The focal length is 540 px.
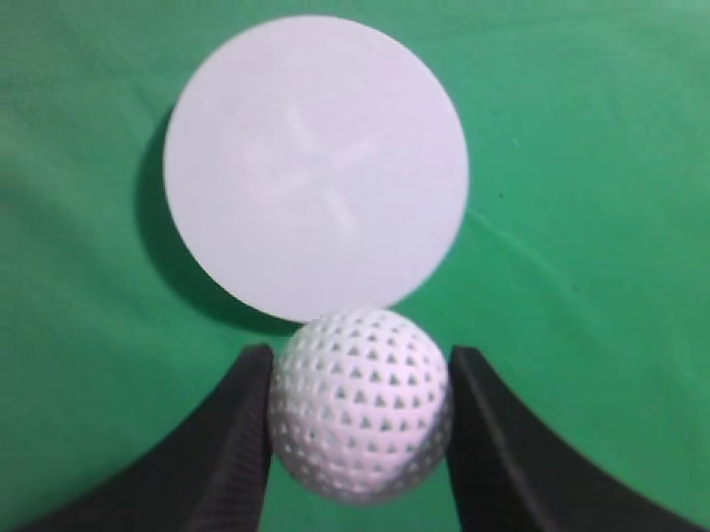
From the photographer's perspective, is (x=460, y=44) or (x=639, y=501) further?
(x=460, y=44)

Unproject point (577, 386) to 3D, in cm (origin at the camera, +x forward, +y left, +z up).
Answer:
(21.6, -8.7, -5.4)

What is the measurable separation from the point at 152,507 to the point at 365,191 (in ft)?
0.541

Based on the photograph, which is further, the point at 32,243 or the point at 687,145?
the point at 32,243

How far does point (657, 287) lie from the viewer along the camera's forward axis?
8.37 inches

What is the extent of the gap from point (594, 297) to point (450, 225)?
0.204 ft

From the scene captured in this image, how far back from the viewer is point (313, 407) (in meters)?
0.099

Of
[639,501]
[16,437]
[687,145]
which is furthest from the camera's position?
[16,437]

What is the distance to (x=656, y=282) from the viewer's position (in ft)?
0.698

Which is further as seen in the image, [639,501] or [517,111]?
[517,111]

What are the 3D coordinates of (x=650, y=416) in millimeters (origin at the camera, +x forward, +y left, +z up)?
(213, -114, -65)

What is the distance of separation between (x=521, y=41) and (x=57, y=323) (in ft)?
0.735

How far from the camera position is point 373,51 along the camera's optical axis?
21.5cm

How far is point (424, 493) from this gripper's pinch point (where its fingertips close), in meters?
0.123

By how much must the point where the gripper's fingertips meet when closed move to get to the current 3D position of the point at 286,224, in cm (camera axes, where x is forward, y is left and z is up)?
(9.7, 3.0, 4.1)

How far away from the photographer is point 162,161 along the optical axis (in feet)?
0.754

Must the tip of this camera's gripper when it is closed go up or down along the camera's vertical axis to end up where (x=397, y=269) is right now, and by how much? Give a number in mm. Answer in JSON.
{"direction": "up", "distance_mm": 23}

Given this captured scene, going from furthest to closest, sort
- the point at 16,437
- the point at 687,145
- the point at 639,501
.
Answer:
the point at 16,437
the point at 687,145
the point at 639,501

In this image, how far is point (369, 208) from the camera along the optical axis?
21.7cm

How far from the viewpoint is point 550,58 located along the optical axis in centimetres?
21.7

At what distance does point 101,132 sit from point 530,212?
18.1 cm

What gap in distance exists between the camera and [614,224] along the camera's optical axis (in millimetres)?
214

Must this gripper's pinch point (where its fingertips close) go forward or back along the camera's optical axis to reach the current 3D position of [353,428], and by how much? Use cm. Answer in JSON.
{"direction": "back", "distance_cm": 2.4}

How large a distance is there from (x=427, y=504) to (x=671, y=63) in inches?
7.78

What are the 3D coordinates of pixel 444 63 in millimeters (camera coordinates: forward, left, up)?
(220, -36, 74)

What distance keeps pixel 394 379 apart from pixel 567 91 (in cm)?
16.2

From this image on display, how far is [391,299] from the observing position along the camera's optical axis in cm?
21.7
